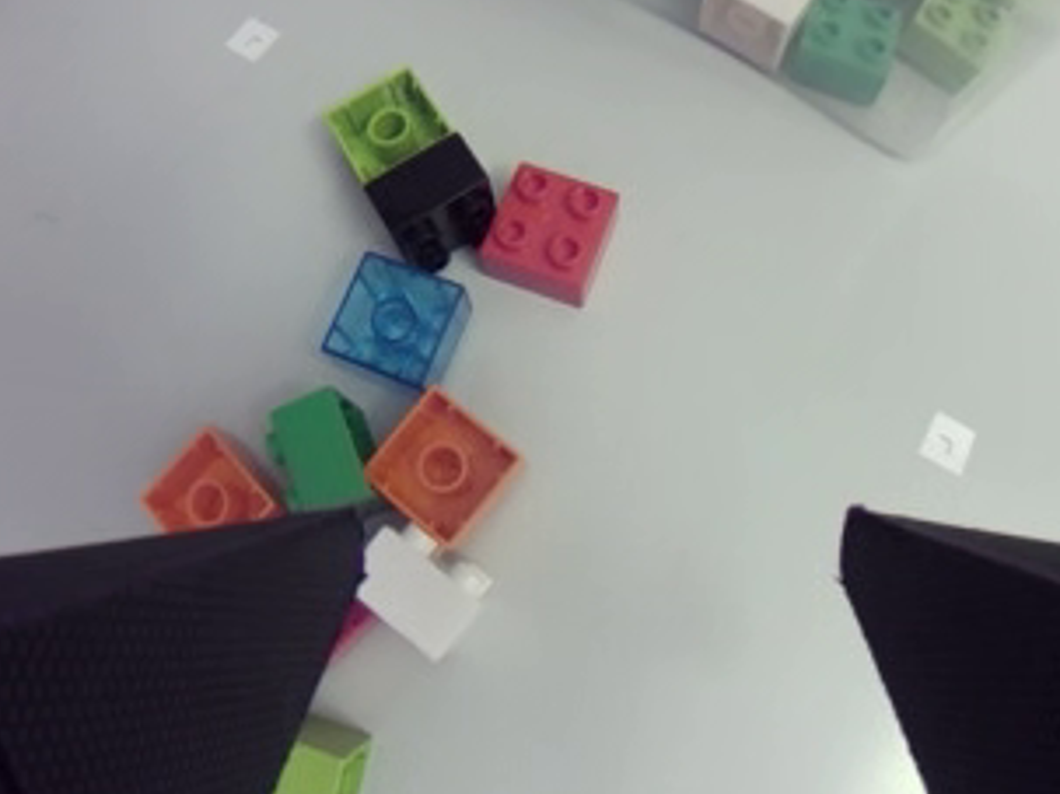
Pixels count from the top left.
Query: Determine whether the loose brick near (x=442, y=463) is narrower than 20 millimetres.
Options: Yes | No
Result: No
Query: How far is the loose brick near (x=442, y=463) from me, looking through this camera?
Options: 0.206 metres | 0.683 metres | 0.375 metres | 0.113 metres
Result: 0.206 metres
